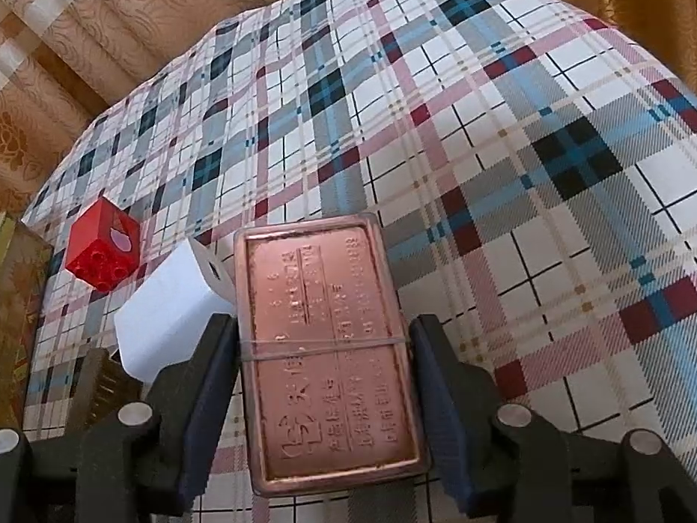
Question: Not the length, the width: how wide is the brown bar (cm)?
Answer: 4.0

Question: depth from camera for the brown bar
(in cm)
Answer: 10.1

